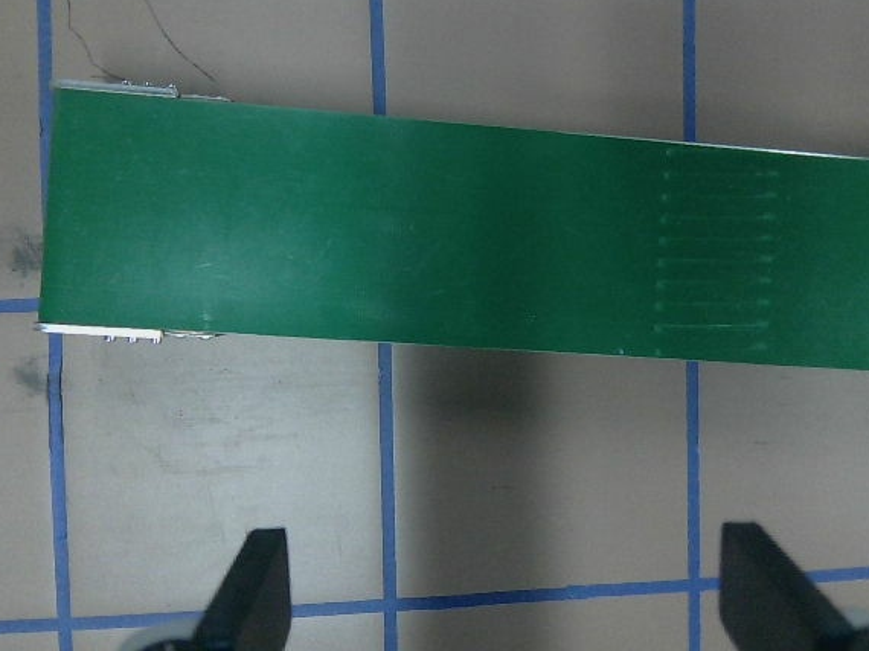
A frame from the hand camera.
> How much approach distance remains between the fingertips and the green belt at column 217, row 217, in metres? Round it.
Around 0.31 metres to go.
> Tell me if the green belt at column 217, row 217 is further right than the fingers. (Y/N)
N
